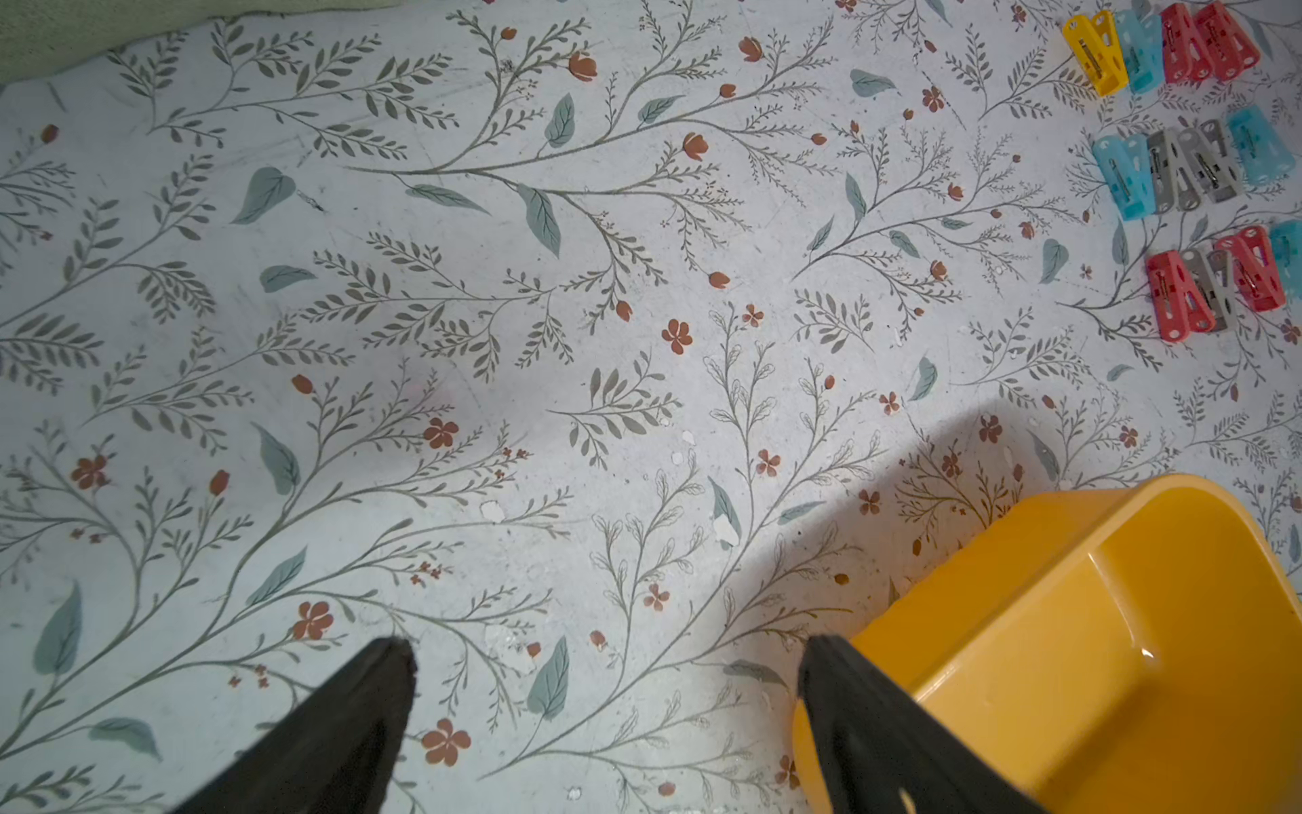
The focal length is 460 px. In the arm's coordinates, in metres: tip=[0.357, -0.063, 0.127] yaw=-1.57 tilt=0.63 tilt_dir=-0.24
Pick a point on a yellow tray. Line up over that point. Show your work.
Yellow tray: pixel (1096, 642)
Going straight down, the gripper lands at: (584, 553)
Offset right in the image ≈ 0.303 m
Offset up in the image ≈ -0.058 m
Image right, in the arm's axes = (cos(yaw), sin(yaw)) = (cos(-1.57), sin(-1.57)) = (0.001, -1.000)
Image up, in the arm's axes = (-sin(yaw), cos(yaw)) = (1.000, 0.001)
Move = offset right × image right + offset up × image up = 0.303 × (0.001, -1.000) + (-0.058) × (1.000, 0.001) = (-0.058, -0.303) m
Target = tip + move = (0.357, -0.063) + (-0.058, -0.303) = (0.299, -0.366) m
Distance to move = √((-0.058)² + (-0.303)²) = 0.309 m
Lined up to begin with (within 0.02 m)? 0.309 ≥ 0.02, so no
